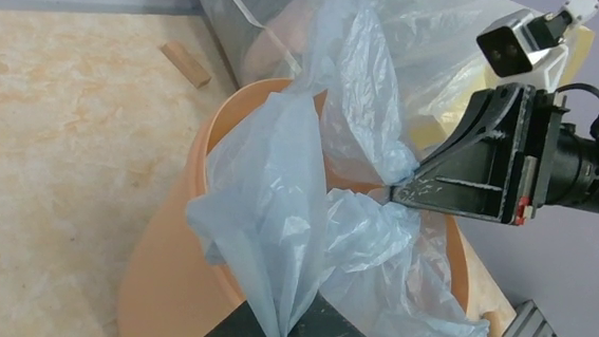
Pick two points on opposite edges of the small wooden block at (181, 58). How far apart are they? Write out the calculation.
True span: about 8.0 cm
Edges: (167, 43), (205, 83)
Span in pixels = sqrt((205 - 167)^2 + (83 - 43)^2) = 55 px
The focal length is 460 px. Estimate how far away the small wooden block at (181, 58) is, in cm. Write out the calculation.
Depth = focal length * true span / span in pixels = 460 * 8.0 / 55 = 66.9 cm
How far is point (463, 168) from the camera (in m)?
0.327
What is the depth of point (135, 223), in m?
0.502
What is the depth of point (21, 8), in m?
0.558
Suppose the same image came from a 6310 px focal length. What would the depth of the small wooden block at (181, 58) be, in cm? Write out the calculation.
Depth = focal length * true span / span in pixels = 6310 * 8.0 / 55 = 917.8 cm
